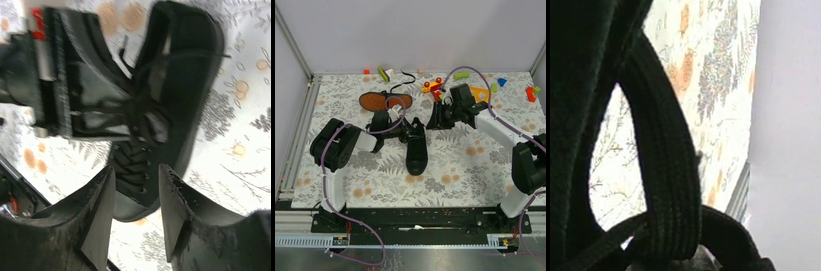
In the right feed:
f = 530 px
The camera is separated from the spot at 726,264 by 5.1 in.
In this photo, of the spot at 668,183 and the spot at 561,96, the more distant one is the spot at 668,183.
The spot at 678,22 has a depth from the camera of 13.7 in.
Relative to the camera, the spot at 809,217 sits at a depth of 32.4 in.
